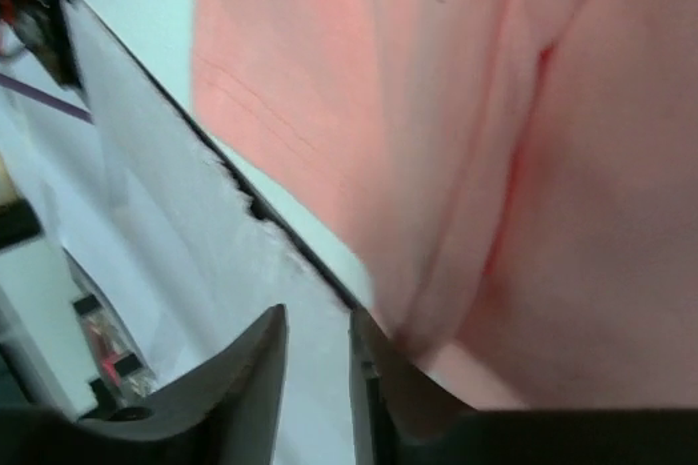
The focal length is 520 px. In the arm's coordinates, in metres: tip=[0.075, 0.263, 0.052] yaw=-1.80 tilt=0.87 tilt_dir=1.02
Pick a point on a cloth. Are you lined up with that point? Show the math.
Cloth: at (518, 116)
Going straight down, the gripper lands at: (376, 285)
Offset right in the image ≈ 0.036 m
Offset up in the image ≈ 0.065 m
Image right, in the arm's axes = (cos(yaw), sin(yaw)) = (cos(-1.80), sin(-1.80)) = (-0.227, -0.974)
Image up, in the arm's axes = (-sin(yaw), cos(yaw)) = (0.974, -0.227)
Move = offset right × image right + offset up × image up = 0.036 × (-0.227, -0.974) + 0.065 × (0.974, -0.227) = (0.055, -0.050) m
New position = tip + move = (0.075, 0.263) + (0.055, -0.050) = (0.130, 0.213) m
Distance to move = √(0.055² + (-0.050)²) = 0.074 m
Lined up (within 0.02 m)? 0.074 ≥ 0.02, so no
